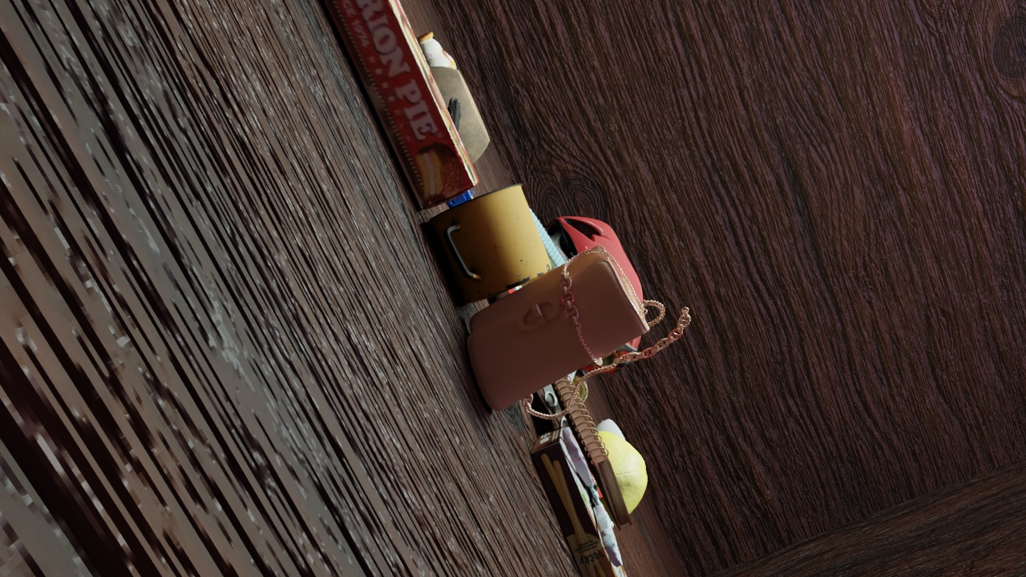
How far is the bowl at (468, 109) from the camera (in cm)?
111.8
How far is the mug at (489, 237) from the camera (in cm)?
72.8
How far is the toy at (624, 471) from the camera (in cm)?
110.7
